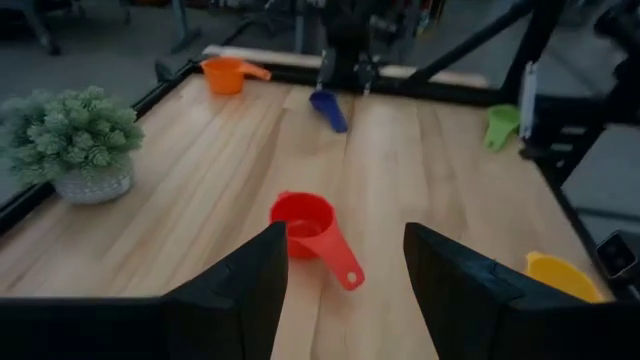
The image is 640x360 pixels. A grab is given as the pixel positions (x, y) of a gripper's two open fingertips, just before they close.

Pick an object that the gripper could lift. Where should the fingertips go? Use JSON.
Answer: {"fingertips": [[307, 113], [346, 112]]}

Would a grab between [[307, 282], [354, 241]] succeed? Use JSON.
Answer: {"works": true}

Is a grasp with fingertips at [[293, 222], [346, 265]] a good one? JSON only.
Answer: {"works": false, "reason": "too_narrow"}

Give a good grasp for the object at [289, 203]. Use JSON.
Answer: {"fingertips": [[288, 260], [344, 228]]}

